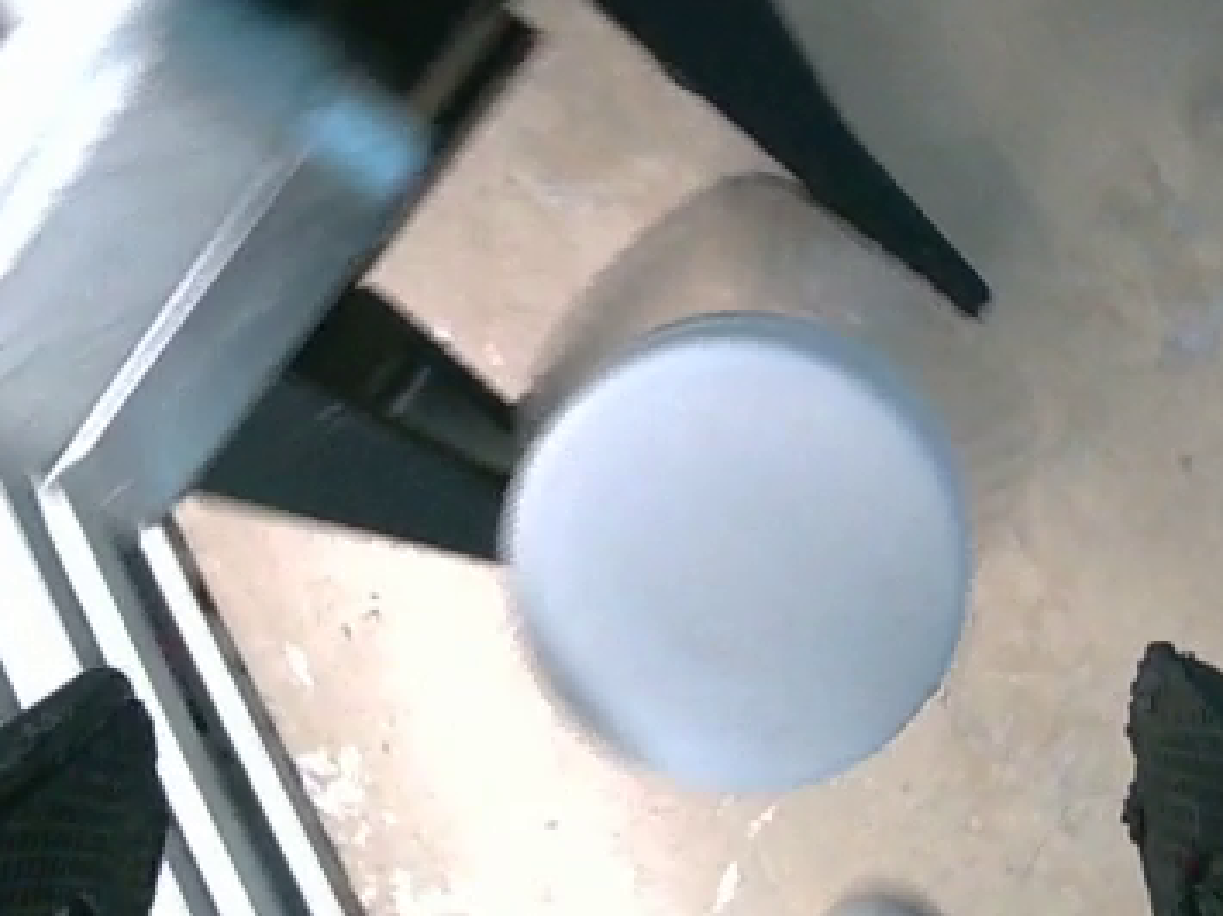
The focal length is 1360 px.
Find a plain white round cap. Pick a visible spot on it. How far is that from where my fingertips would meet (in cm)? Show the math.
Where the fingertips would meet: pixel (641, 734), depth ≈ 9.6 cm
Plain white round cap: pixel (738, 549), depth ≈ 11.1 cm
Ahead = object depth − fingertip depth = 11.1 − 9.6 = 1.5 cm
Right of the fingertips ≈ 0.8 cm
Down from the fingertips ≈ -1.0 cm
Total distance = √(ahead² + right² + down²) = √(1.5² + 0.8² + (-1.0)²) = 2.0 cm
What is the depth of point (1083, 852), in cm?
31.2
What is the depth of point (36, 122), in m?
0.098
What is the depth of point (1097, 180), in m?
0.330
